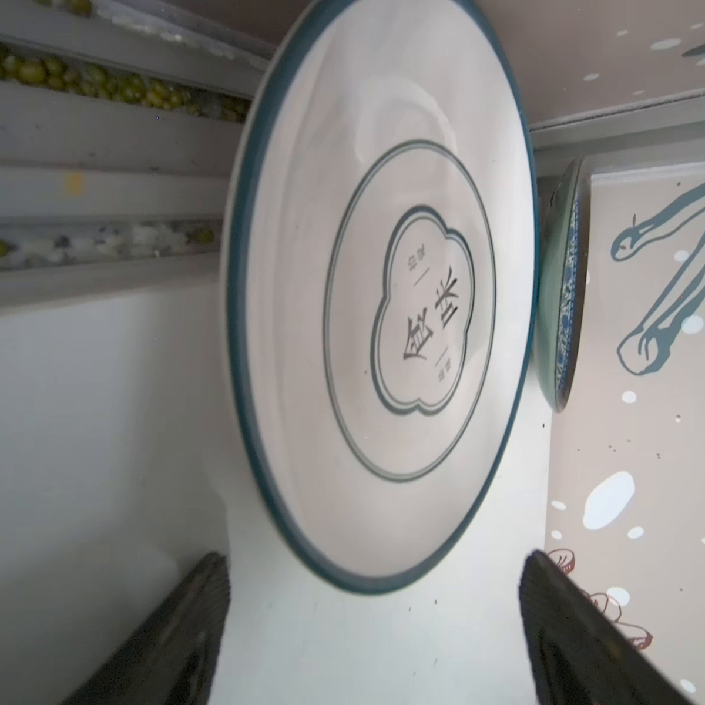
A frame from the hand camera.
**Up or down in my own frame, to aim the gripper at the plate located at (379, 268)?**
up

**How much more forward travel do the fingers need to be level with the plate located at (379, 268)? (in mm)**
62

